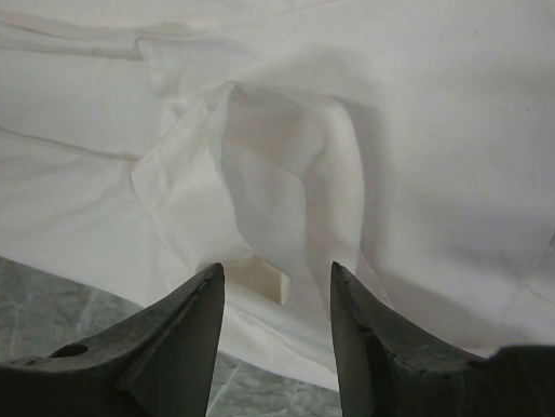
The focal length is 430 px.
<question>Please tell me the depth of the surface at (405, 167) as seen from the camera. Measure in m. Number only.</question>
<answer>0.192</answer>
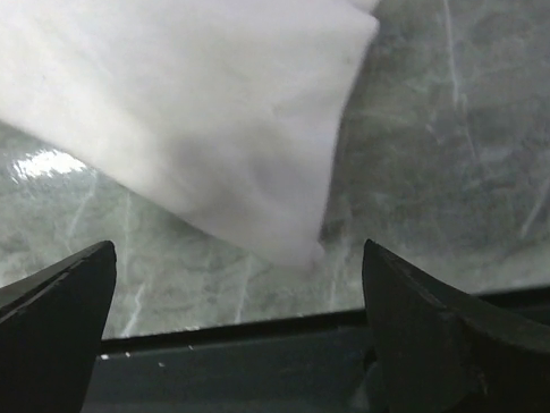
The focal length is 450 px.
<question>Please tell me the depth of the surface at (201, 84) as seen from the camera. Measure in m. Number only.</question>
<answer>0.152</answer>
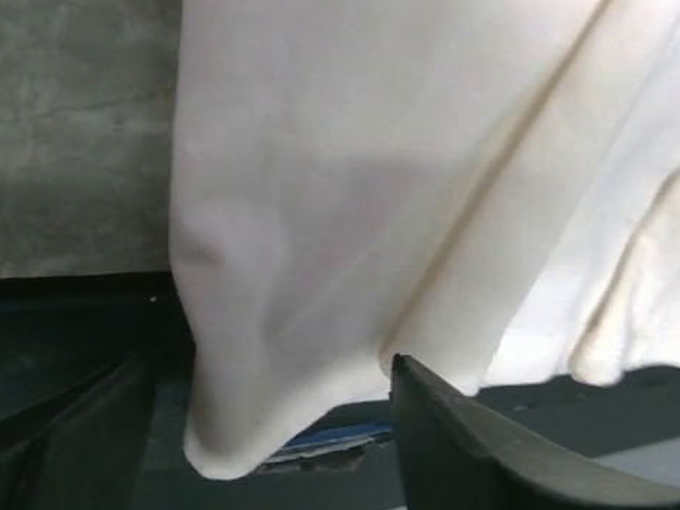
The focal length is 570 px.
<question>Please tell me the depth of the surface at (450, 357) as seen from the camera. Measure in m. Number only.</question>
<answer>0.177</answer>
